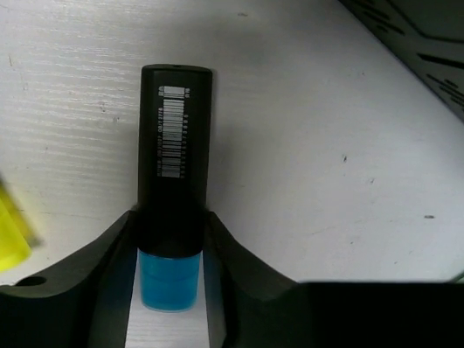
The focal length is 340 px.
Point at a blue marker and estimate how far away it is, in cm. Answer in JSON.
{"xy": [176, 93], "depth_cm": 11.3}
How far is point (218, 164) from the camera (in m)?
0.138
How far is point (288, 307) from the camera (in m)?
0.038
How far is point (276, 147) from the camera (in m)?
0.134
